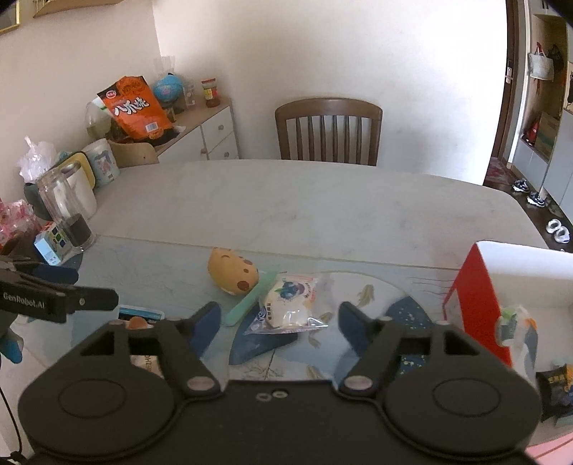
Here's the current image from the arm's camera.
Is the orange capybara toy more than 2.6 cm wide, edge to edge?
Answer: Yes.
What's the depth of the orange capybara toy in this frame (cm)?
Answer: 31.4 cm.
